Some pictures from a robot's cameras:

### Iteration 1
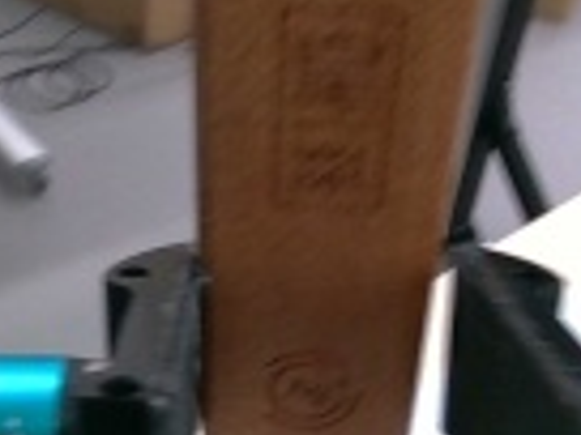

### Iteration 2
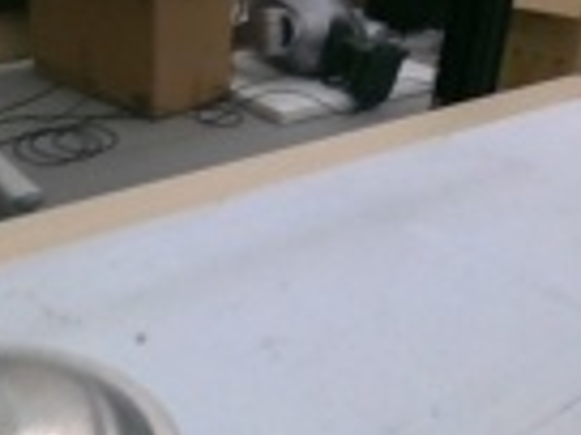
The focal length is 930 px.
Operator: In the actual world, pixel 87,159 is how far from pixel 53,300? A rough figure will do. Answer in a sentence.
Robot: That's roughly 71 in.
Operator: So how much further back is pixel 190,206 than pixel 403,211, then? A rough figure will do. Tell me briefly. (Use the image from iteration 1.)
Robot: By about 68 in.
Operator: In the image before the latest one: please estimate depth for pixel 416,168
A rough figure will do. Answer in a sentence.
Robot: It's about 4 in away.
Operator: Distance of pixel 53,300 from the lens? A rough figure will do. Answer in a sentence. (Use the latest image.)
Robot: It's roughly 16 in from the lens.
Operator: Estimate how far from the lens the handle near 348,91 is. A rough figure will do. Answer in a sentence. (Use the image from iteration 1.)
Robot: The depth is 4 in.
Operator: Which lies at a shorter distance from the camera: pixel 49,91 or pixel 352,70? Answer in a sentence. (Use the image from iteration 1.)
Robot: I'd say pixel 352,70.
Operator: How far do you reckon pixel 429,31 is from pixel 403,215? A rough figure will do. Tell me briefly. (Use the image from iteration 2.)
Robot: approx 118 in
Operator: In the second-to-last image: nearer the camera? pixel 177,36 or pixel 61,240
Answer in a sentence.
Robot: Pixel 61,240 is closest.
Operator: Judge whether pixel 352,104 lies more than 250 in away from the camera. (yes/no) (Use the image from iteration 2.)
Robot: No.
